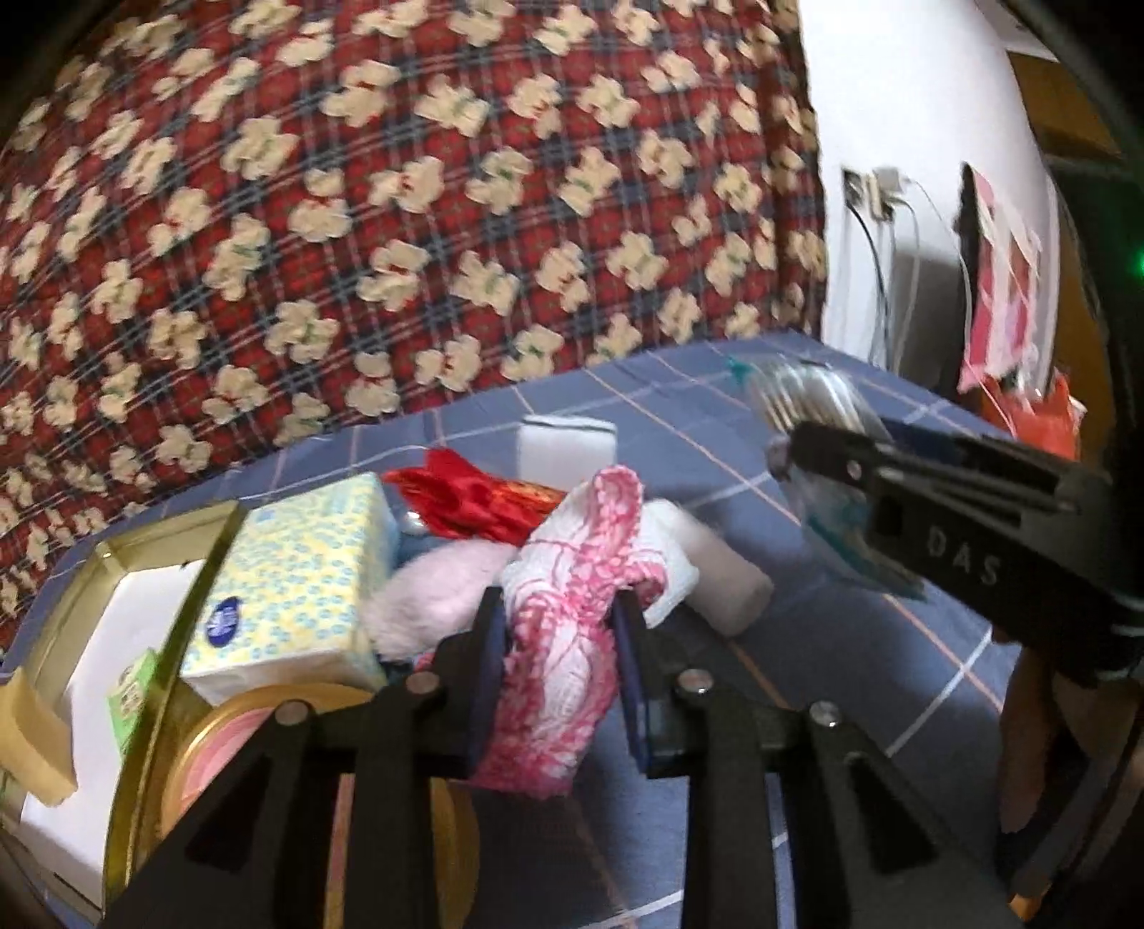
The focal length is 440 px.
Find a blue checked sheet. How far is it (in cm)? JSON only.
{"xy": [844, 686], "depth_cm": 14.2}
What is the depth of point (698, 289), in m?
0.511
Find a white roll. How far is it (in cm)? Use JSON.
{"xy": [715, 579], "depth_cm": 17.7}
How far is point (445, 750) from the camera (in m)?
0.063
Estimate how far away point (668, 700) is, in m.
0.073
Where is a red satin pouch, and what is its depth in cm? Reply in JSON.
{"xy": [465, 500], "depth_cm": 15.0}
